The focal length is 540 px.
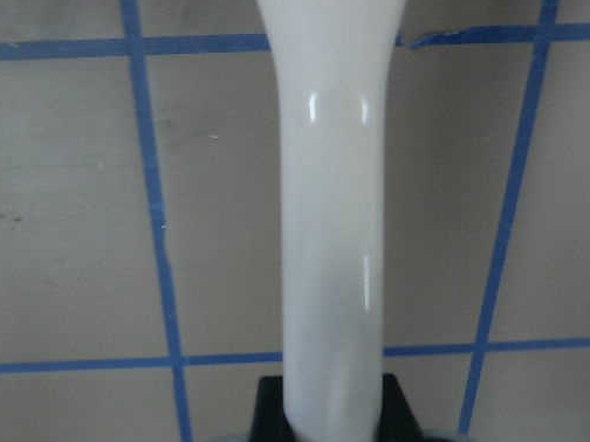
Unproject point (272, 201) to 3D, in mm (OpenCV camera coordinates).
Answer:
(-15, -13, 361)

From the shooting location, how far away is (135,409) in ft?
1.469

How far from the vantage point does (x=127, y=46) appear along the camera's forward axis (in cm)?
30.8

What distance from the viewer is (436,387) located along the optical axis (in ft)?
1.481

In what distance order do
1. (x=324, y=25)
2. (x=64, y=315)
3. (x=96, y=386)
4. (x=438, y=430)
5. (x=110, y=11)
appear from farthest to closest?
(x=438, y=430) > (x=96, y=386) > (x=64, y=315) > (x=110, y=11) > (x=324, y=25)

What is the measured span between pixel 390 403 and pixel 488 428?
393 millimetres

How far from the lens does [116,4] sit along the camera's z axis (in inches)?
11.69

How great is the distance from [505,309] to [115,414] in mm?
323

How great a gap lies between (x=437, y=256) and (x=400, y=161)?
8.1 cm

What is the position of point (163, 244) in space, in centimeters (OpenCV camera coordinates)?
(-9.1, 1.6, 37.3)

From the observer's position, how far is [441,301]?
408 mm

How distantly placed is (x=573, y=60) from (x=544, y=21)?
0.031 meters

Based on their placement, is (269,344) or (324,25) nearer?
(324,25)

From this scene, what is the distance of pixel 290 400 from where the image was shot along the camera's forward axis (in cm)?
13.3

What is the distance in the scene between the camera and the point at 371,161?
0.405 feet

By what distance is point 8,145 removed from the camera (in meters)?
0.333

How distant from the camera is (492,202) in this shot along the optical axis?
1.213 feet

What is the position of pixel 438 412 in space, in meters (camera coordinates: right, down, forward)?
(0.121, 0.162, 0.465)

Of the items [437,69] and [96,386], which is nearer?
[437,69]

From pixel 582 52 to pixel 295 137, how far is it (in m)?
0.273

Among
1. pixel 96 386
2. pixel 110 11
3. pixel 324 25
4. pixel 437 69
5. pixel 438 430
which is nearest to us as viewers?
pixel 324 25

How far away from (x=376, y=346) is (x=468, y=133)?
0.246m

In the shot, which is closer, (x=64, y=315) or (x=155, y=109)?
(x=155, y=109)
